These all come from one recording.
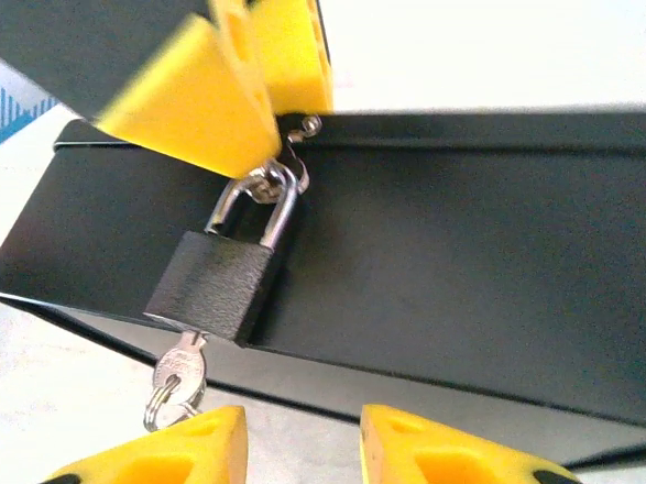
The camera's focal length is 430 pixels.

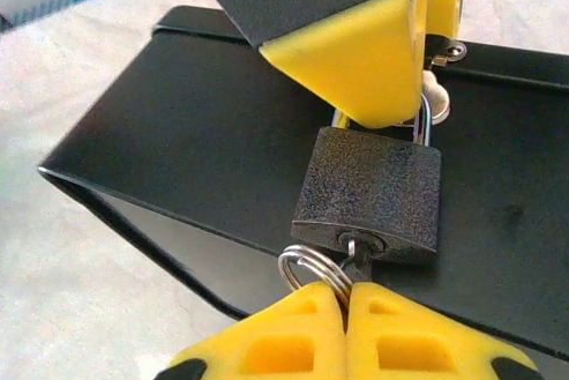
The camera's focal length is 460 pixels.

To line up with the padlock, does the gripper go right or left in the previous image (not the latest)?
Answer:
left
